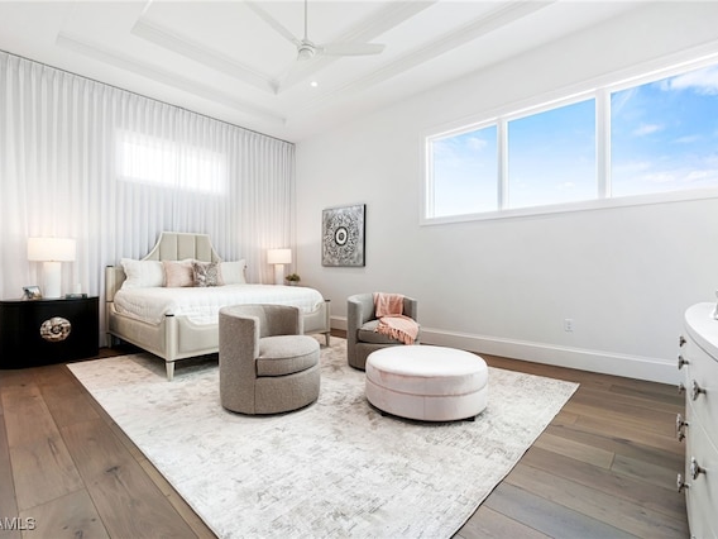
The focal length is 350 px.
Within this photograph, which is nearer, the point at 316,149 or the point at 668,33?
the point at 668,33

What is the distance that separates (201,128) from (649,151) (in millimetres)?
5456

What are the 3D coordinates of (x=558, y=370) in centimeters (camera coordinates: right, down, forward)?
(193, 98, 342)

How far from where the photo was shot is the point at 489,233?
159 inches

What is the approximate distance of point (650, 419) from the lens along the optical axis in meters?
2.33

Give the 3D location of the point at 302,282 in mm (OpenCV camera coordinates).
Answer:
(-1033, 244, 6317)

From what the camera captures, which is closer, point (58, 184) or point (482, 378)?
point (482, 378)

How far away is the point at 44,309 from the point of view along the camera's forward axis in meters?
3.44

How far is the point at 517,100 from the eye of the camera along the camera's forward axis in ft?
12.5

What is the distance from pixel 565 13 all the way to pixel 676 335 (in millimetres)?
2969

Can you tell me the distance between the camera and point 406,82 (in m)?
4.32

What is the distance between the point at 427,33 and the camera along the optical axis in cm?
353

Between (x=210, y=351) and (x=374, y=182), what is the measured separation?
3217 mm

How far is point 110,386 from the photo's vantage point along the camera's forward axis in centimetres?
284

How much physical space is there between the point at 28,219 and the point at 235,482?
4033 mm

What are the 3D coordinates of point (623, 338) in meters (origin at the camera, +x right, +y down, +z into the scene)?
(2.40, 0.63, 3.21)

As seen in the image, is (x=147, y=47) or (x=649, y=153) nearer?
(x=649, y=153)

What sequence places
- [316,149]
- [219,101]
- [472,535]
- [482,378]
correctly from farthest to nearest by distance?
[316,149]
[219,101]
[482,378]
[472,535]

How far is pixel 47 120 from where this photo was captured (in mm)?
3877

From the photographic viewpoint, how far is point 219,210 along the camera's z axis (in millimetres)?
5423

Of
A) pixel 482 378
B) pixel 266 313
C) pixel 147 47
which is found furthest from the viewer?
pixel 147 47

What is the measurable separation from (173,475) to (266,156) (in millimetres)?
5340

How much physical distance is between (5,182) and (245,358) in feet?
11.9
